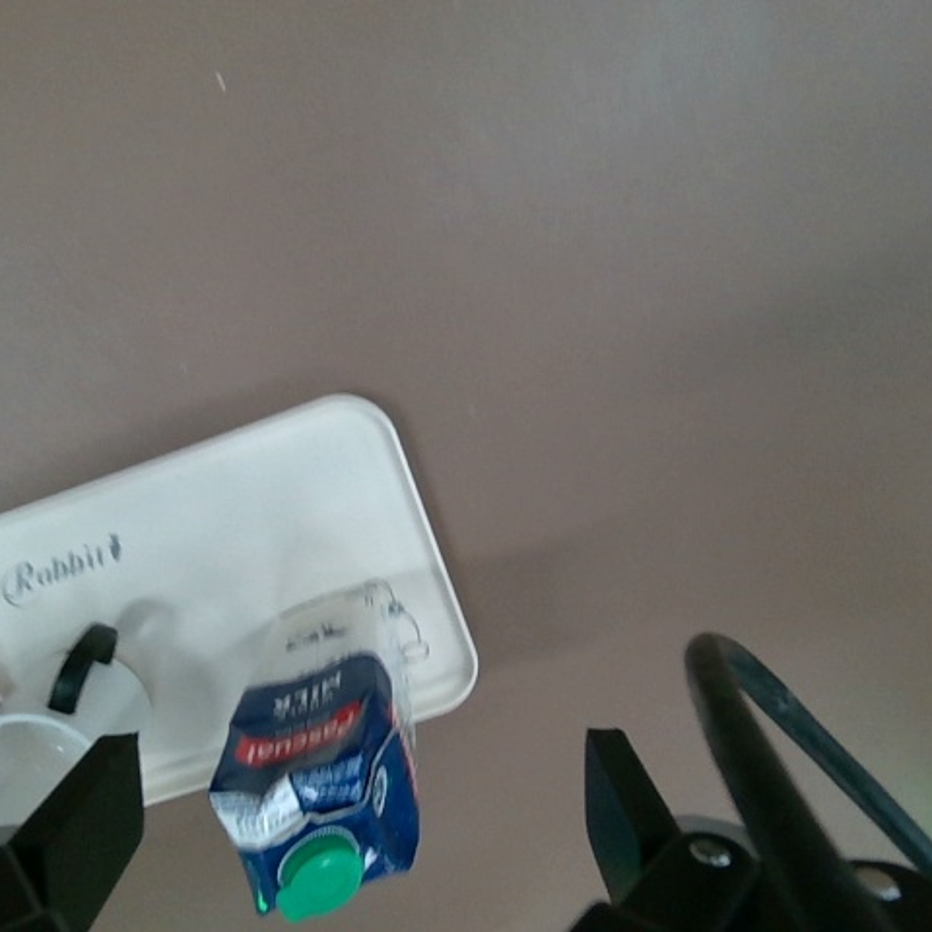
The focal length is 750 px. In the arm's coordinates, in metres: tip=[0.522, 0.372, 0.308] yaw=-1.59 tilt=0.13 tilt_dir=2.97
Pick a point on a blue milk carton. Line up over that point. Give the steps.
Blue milk carton: pixel (315, 777)
Where the gripper would land: (399, 446)
Gap right in the picture ≈ -0.028 m
Gap up in the picture ≈ -0.087 m
Picture right, in the arm's axes = (cos(yaw), sin(yaw)) = (cos(-1.59), sin(-1.59)) = (-0.019, -1.000)
Picture up, in the arm's axes = (-sin(yaw), cos(yaw)) = (1.000, -0.019)
Move = gap right × picture right + gap up × picture up = -0.028 × (-0.019, -1.000) + (-0.087) × (1.000, -0.019) = (-0.086, 0.030) m
Goal = tip + move = (0.522, 0.372) + (-0.086, 0.030) = (0.436, 0.402) m
Length of the move = √((-0.086)² + 0.030²) = 0.091 m
Lined up to begin with (within 0.02 m)? 0.091 ≥ 0.02, so no
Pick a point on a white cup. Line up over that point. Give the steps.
White cup: pixel (4, 765)
Where the gripper would land: (399, 446)
Gap right in the picture ≈ -0.240 m
Gap up in the picture ≈ -0.186 m
Picture right, in the arm's axes = (cos(yaw), sin(yaw)) = (cos(-1.59), sin(-1.59)) = (-0.019, -1.000)
Picture up, in the arm's axes = (-sin(yaw), cos(yaw)) = (1.000, -0.019)
Move = gap right × picture right + gap up × picture up = -0.240 × (-0.019, -1.000) + (-0.186) × (1.000, -0.019) = (-0.181, 0.244) m
Goal = tip + move = (0.522, 0.372) + (-0.181, 0.244) = (0.341, 0.616) m
Length of the move = √((-0.181)² + 0.244²) = 0.304 m
Lined up to begin with (within 0.02 m)? 0.304 ≥ 0.02, so no
